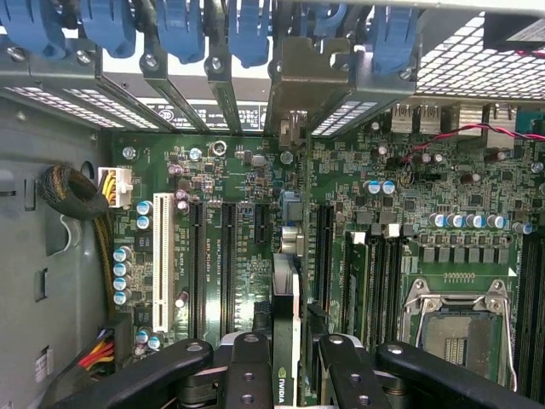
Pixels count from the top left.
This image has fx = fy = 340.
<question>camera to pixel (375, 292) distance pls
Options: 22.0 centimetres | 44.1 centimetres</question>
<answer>22.0 centimetres</answer>
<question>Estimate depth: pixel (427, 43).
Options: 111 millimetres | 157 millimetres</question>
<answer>111 millimetres</answer>
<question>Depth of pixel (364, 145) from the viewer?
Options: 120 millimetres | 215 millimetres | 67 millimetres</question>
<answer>215 millimetres</answer>
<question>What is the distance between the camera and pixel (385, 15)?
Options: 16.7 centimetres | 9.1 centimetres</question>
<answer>9.1 centimetres</answer>
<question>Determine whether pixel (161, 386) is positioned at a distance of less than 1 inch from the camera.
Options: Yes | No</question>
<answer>No</answer>
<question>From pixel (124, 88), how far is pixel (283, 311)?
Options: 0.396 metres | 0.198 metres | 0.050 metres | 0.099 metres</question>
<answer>0.099 metres</answer>
